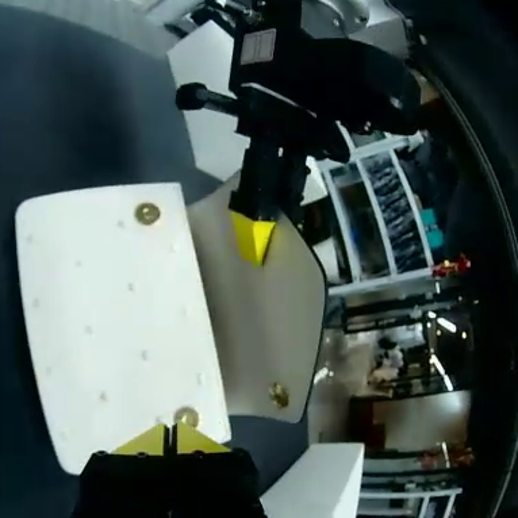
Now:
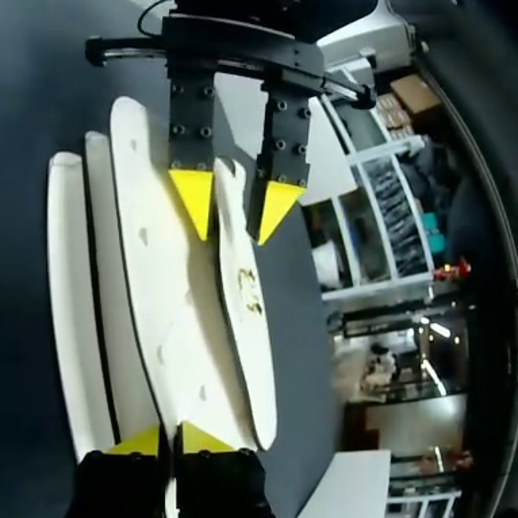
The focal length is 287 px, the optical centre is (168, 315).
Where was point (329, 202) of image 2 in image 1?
[328, 199]
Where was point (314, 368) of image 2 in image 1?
hidden
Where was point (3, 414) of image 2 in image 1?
[5, 389]
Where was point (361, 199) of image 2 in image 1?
[362, 194]
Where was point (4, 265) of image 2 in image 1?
[4, 301]
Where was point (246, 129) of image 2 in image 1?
[207, 154]
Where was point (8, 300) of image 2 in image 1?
[7, 322]
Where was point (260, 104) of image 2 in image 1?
[219, 130]
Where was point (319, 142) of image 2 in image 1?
hidden
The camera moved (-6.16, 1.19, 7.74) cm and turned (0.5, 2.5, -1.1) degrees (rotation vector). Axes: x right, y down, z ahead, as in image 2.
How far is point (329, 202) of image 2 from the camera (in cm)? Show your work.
Match in image 1: (328, 199)
Lens distortion: too large to triangulate
Estimated depth ≈ 229.6 cm
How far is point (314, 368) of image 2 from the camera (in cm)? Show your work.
Match in image 1: hidden, so can't triangulate
Estimated depth ≈ 44.7 cm
